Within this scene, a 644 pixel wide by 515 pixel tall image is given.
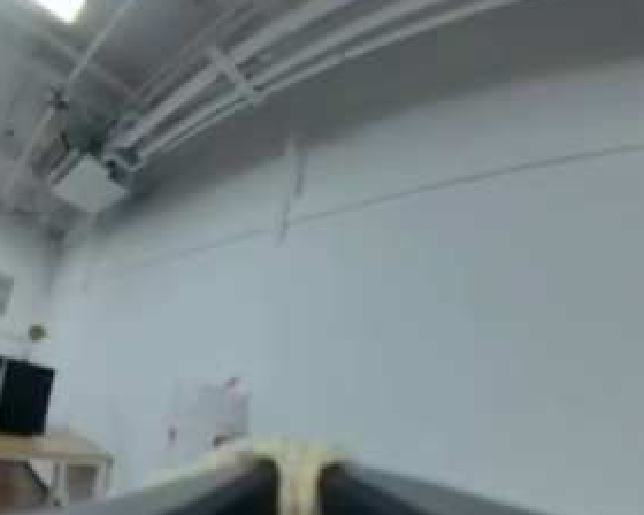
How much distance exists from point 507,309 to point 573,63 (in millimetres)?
1118

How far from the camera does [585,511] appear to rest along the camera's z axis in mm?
657

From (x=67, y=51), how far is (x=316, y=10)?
2.003 meters

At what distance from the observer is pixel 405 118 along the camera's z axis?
1606 mm

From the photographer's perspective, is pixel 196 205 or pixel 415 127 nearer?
pixel 415 127

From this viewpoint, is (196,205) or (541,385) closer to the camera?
(541,385)

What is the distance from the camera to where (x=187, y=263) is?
2125 millimetres

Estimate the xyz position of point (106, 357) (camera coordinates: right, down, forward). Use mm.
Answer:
(-1655, 748, 2308)

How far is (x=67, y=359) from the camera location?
2803mm

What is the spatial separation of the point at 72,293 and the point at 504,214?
4.124 meters

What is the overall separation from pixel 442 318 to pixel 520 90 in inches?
40.38

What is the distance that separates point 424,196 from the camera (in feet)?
4.464

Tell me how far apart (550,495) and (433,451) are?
14.42 inches

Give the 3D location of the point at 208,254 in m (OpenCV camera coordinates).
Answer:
(-0.688, -0.028, 2.034)

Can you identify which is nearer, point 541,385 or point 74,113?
point 541,385

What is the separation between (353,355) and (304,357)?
0.720 feet

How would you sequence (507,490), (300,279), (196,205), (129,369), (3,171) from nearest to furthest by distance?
1. (507,490)
2. (300,279)
3. (129,369)
4. (196,205)
5. (3,171)

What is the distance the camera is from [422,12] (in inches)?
50.23

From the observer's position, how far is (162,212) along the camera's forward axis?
8.750 feet

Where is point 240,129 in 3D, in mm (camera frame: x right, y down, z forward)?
(-592, -951, 2466)

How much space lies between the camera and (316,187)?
1.741 m

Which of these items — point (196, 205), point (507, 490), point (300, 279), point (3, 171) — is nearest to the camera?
point (507, 490)

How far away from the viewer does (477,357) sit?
1010mm
